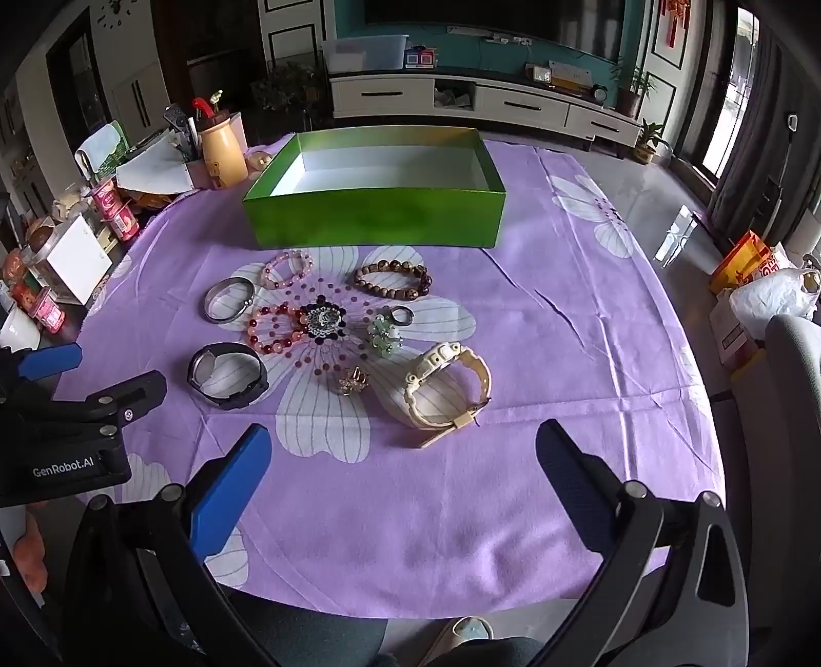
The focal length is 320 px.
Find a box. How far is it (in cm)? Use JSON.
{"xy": [389, 204], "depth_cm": 29.1}
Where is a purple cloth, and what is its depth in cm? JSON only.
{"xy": [357, 522], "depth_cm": 18.5}
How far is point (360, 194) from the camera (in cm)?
28.1
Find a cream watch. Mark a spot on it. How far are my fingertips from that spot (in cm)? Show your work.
Where the fingertips would meet: pixel (408, 421), depth: about 12.9 cm
Cream watch: pixel (440, 355), depth: about 21.4 cm
Ahead = object depth - fingertip depth = 21.4 - 12.9 = 8.5 cm
Right of the fingertips: about 2.2 cm
Down from the fingertips: about -2.2 cm
Total distance = sqrt(ahead^2 + right^2 + down^2) = sqrt(8.5^2 + 2.2^2 + (-2.2)^2) = 9.1 cm
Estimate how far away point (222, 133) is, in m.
0.38
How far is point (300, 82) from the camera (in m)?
1.40
